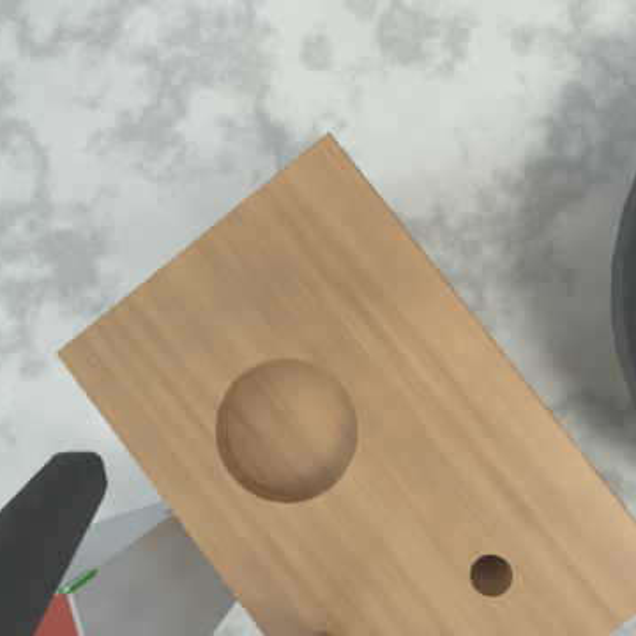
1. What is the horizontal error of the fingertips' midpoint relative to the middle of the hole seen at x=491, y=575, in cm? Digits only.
5.2
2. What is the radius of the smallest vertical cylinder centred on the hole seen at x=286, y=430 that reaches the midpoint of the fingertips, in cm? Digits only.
3.5
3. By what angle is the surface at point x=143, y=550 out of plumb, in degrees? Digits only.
0
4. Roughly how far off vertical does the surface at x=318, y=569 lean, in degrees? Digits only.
90
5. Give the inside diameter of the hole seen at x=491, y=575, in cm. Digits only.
1.1
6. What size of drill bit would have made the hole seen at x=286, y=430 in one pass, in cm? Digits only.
3.9
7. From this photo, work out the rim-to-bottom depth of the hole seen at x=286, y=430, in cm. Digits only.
1.1
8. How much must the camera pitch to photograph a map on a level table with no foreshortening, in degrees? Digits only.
10
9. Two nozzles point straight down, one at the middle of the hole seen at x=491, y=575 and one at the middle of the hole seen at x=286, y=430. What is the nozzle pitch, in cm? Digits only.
6.6
